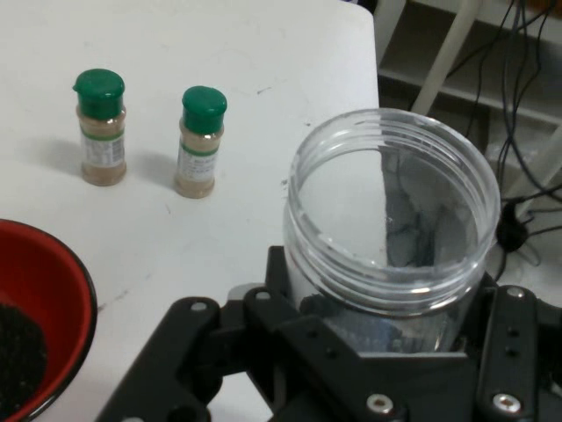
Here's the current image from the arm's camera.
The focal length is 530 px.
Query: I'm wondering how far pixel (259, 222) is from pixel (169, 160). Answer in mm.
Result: 109 millimetres
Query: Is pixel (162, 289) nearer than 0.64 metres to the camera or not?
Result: yes
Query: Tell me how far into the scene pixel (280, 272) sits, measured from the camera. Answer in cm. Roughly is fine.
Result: 17 centimetres
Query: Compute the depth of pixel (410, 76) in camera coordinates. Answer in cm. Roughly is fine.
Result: 127 centimetres
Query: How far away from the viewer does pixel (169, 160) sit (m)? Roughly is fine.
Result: 0.51 metres
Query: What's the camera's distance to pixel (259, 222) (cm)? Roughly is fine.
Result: 49 centimetres
